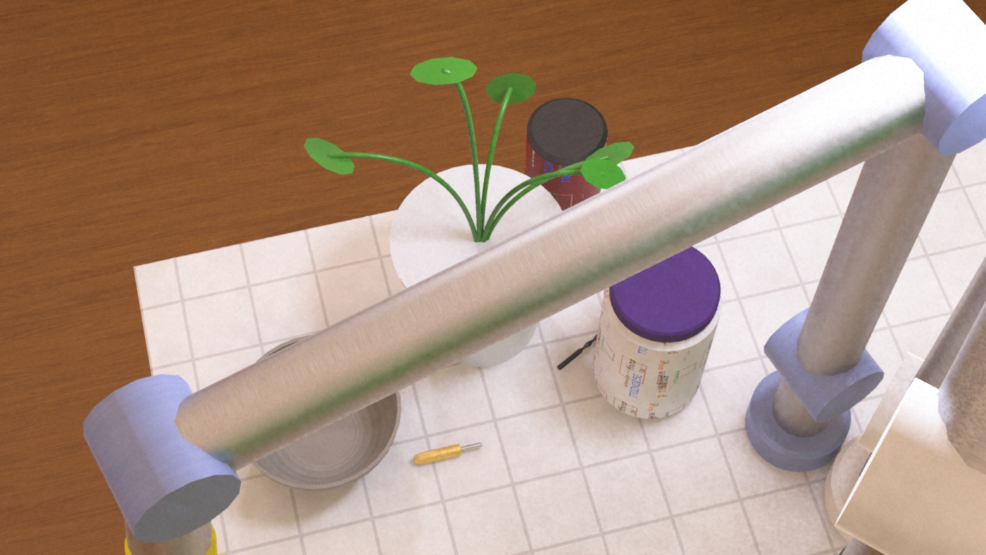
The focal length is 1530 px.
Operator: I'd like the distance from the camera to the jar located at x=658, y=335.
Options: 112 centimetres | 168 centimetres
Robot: 112 centimetres
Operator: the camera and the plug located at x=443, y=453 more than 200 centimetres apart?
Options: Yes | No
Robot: No
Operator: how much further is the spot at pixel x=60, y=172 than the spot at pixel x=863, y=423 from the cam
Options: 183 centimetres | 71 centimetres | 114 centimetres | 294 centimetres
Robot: 114 centimetres
